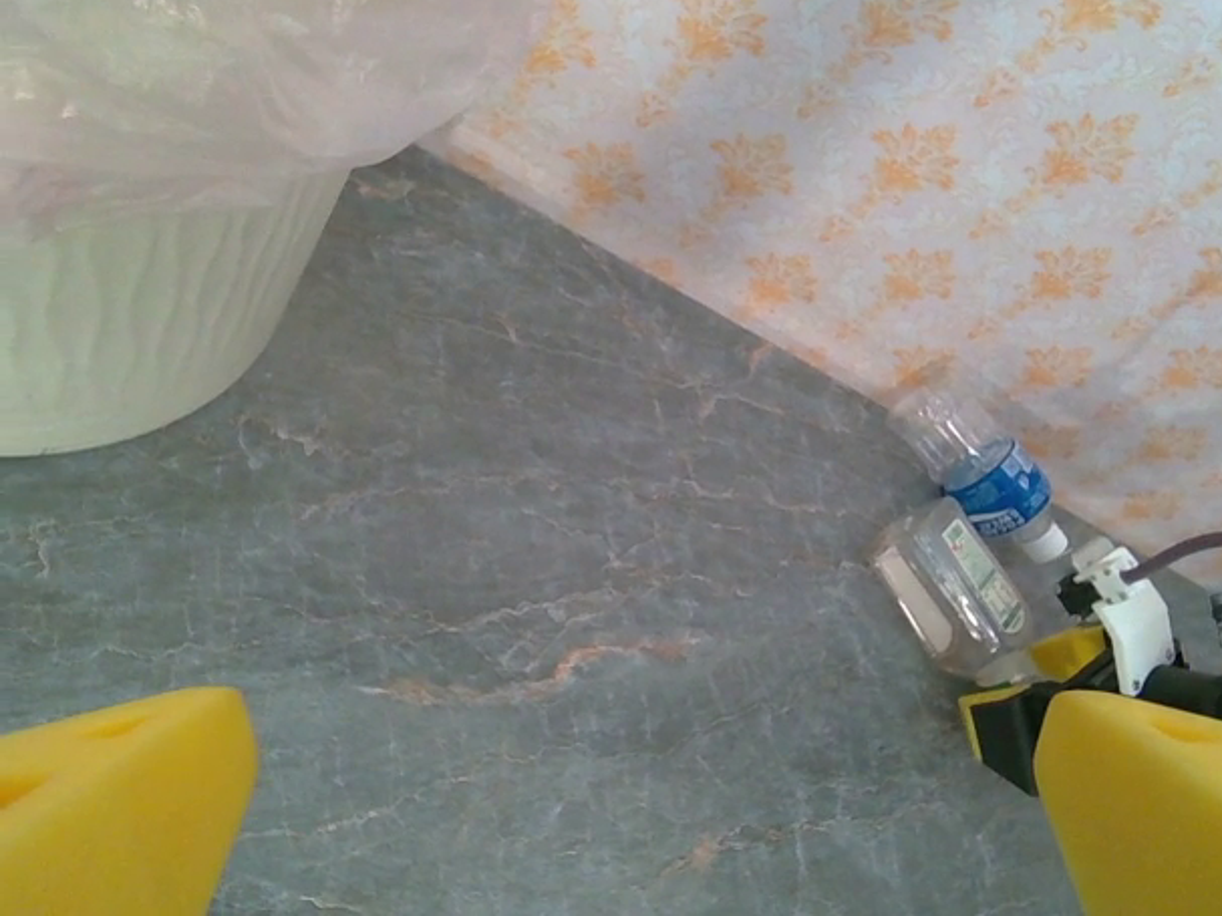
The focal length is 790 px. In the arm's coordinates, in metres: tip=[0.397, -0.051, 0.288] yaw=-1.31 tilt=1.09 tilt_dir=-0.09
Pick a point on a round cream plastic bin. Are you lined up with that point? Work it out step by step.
Round cream plastic bin: at (135, 317)
Going straight down, the gripper lands at: (251, 842)
Error right in the image ≈ -0.085 m
Error up in the image ≈ 0.146 m
Image right, in the arm's axes = (cos(yaw), sin(yaw)) = (cos(-1.31), sin(-1.31)) = (0.258, -0.966)
Image up, in the arm's axes = (-sin(yaw), cos(yaw)) = (0.966, 0.258)
Move = error right * image right + error up * image up = -0.085 * (0.258, -0.966) + 0.146 * (0.966, 0.258) = (0.119, 0.120) m
Target = tip + move = (0.397, -0.051) + (0.119, 0.120) = (0.516, 0.069) m
Length of the move = sqrt(0.119^2 + 0.120^2) = 0.169 m
Lined up (within 0.02 m)? 0.169 >= 0.02, so no
